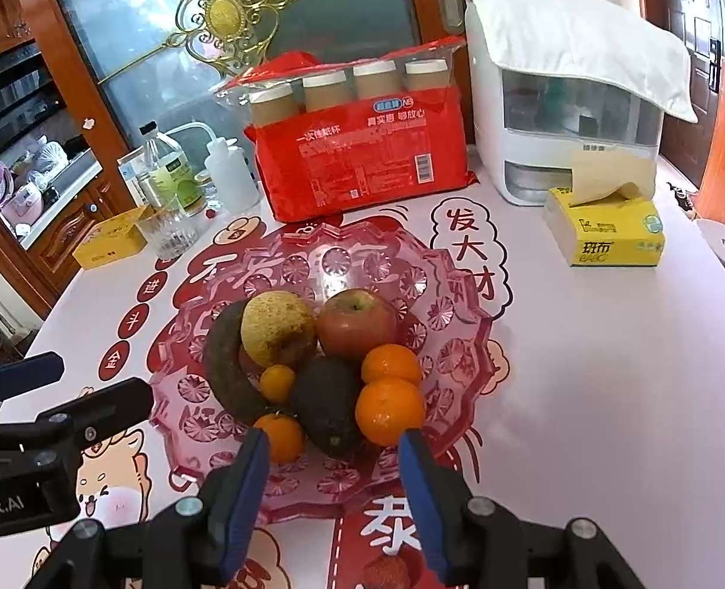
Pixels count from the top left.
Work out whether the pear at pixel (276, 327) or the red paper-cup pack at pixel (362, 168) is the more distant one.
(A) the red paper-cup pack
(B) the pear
(A)
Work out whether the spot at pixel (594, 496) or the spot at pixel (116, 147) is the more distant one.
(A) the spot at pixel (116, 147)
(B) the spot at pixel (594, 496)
(A)
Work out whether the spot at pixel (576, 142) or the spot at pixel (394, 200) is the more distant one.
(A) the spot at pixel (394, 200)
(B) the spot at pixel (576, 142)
(A)
